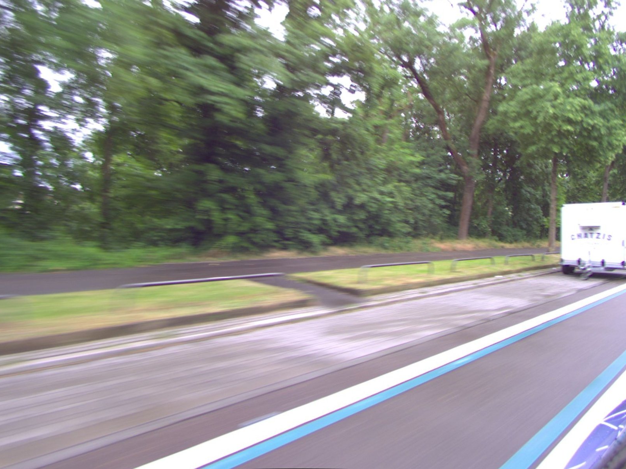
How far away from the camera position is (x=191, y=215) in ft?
41.5

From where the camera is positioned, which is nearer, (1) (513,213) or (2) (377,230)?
(2) (377,230)

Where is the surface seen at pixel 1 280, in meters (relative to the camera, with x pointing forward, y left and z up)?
(7.90, 6.49, -0.92)

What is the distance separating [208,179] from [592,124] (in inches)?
670

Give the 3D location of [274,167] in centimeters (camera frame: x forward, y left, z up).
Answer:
(1464, 147, 246)

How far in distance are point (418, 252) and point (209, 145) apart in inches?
423

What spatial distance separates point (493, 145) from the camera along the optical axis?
99.9ft

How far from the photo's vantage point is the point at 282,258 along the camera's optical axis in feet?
45.2

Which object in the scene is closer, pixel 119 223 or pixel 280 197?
pixel 280 197

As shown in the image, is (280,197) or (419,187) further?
(419,187)

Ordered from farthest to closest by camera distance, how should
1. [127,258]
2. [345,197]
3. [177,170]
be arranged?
[345,197]
[177,170]
[127,258]

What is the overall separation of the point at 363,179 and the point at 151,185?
28.4 ft

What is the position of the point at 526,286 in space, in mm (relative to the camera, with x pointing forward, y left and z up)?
(10995, -5908, -1394)

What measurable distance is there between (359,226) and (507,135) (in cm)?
1614

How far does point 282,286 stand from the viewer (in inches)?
324

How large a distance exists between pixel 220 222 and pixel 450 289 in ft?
25.0

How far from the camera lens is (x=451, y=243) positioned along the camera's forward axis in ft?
74.3

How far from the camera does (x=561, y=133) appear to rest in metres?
18.2

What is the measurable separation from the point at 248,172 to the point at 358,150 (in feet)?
27.1

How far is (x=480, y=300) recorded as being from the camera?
872cm

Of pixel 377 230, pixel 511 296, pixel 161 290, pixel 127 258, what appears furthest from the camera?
pixel 377 230

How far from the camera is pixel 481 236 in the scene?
100 ft

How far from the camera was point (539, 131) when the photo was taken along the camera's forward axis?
19.9 meters
